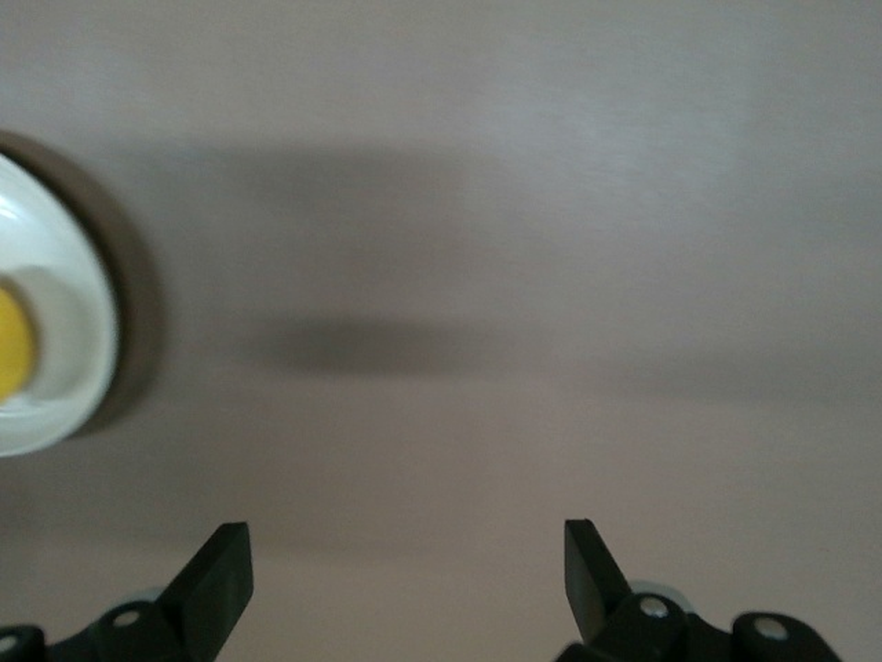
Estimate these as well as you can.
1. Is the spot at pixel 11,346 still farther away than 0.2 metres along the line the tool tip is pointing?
No
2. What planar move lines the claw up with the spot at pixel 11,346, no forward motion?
Left 0.237 metres; up 0.035 metres
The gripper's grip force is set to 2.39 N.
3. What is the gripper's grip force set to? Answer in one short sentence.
The grip force is set to 2.39 N.
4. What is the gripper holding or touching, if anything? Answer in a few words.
Nothing that can be seen.
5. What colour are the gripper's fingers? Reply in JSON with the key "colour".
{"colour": "black"}
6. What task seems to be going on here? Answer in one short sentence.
The robot may be about to pick something up or put something down, but the photo doesn't show which.
